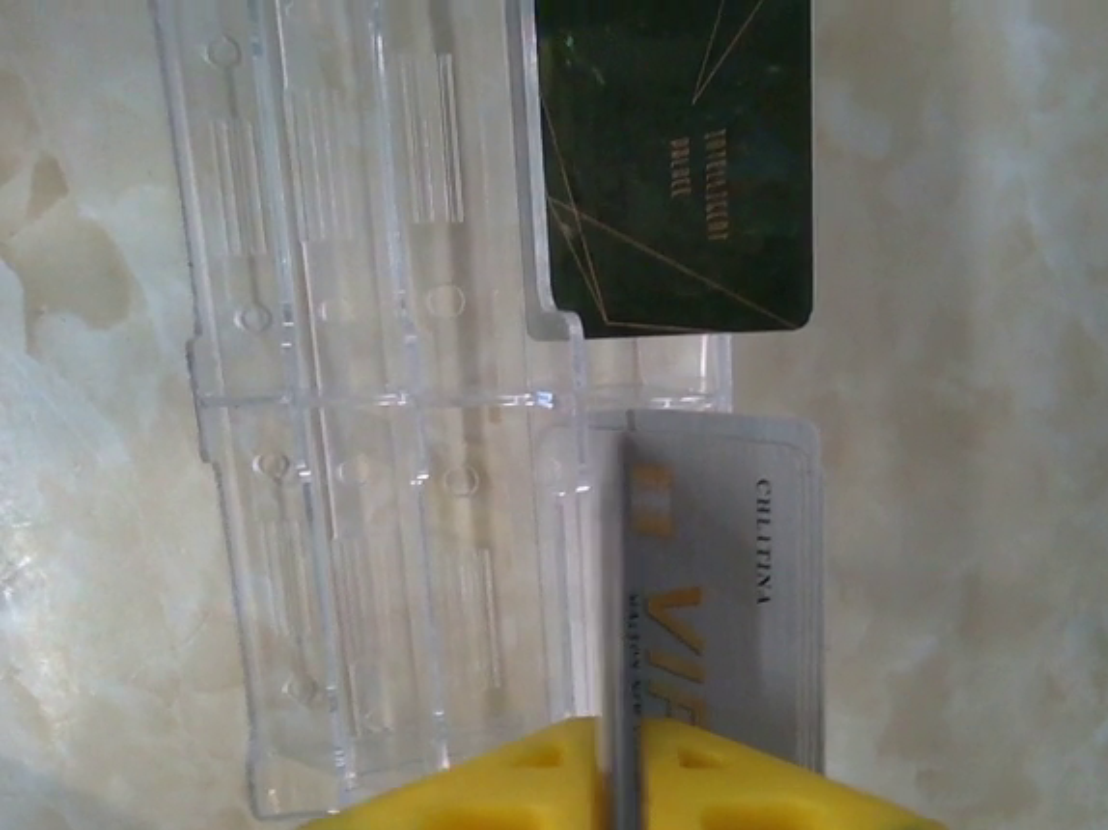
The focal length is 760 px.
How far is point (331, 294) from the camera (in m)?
0.19
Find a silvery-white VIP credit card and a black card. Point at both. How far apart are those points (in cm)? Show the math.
Silvery-white VIP credit card: at (709, 497), depth ≈ 10.1 cm
Black card: at (676, 101), depth ≈ 10.6 cm
Offset in the image plane ≈ 5.5 cm
Depth offset = 10.6 - 10.1 = 0.5 cm
Straight-line distance = √(offset in the image plane² + depth offset²) = √(5.5² + 0.5²) = 5.5 cm
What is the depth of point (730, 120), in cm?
10.2
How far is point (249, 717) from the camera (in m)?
0.20
